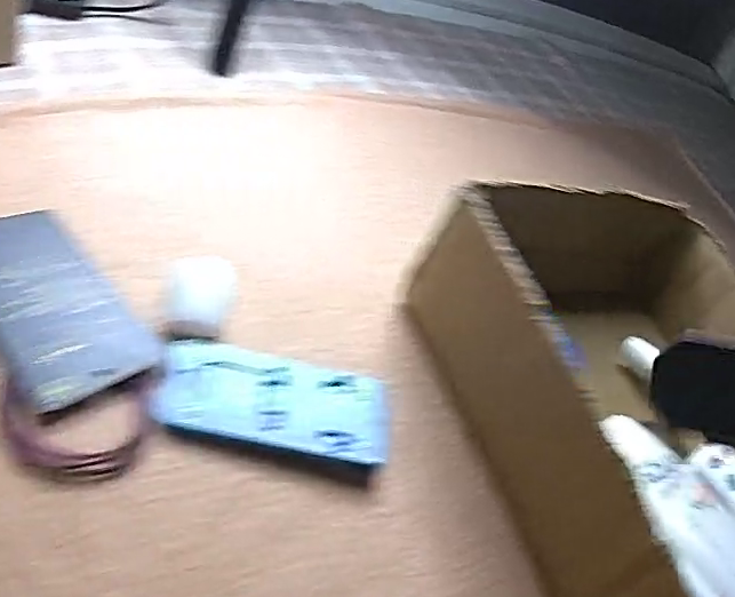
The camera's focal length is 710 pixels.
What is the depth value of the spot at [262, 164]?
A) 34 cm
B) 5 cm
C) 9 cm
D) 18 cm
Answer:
A
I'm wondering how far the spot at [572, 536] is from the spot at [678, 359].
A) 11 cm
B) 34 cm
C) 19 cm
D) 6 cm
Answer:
A
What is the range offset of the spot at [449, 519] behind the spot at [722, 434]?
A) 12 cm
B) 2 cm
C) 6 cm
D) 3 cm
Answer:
A
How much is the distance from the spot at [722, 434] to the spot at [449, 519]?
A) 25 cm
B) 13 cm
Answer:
B
